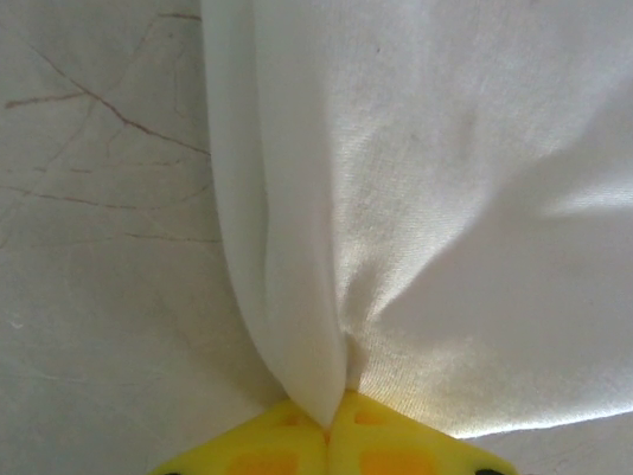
Prompt: Report the depth value at the white t-shirt at column 485, row 197. (Unit: cm) No need to be exact.
Response: Close to 9 centimetres.

Prompt: How far away does pixel column 427, row 332 sit from the point where this was shot? (Unit: cm) No need to be exact.
Response: About 9 centimetres from the camera.

Prompt: distance camera pixel column 474, row 123
(Unit: cm) No need to be exact.
Response: It's roughly 8 centimetres from the lens.

